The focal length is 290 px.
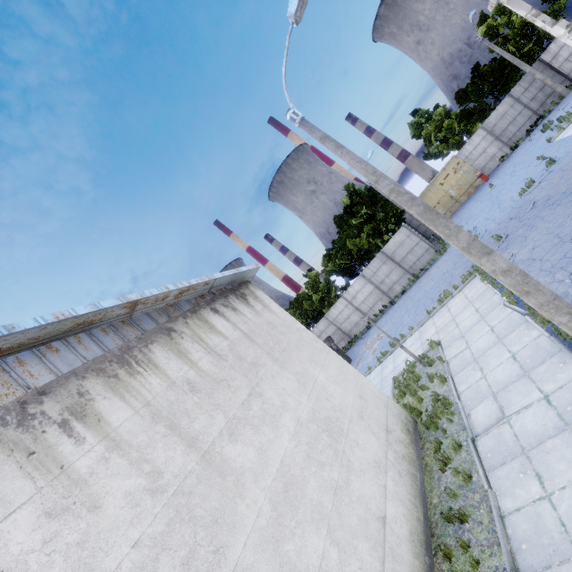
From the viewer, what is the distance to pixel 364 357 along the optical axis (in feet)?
69.1

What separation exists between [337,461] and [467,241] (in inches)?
233

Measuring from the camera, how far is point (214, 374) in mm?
6668

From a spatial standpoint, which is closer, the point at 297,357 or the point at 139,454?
the point at 139,454

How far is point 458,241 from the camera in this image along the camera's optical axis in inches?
257

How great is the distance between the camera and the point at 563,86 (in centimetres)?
2458

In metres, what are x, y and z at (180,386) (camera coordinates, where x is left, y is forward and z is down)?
(2.18, 5.94, 2.09)

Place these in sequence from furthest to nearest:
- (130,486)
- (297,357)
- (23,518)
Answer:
(297,357), (130,486), (23,518)

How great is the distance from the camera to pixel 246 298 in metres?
9.95

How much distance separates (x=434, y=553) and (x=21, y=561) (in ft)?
24.5

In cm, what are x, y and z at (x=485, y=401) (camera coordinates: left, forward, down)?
(-558, 798, 323)

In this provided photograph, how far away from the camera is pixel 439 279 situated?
1897 cm

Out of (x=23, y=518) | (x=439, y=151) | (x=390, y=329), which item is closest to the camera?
(x=23, y=518)

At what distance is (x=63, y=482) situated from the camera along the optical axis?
3859 millimetres

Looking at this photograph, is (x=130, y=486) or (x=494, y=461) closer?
(x=130, y=486)

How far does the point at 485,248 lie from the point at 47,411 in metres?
8.82

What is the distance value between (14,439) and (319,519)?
204 inches

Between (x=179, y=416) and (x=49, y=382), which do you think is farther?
(x=179, y=416)

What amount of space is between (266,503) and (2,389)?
4.62 metres

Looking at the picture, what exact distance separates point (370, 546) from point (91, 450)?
545 cm

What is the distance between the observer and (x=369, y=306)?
2658 centimetres

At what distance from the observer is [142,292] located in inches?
256

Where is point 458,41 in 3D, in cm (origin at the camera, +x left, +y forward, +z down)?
(-4615, 7631, -6522)
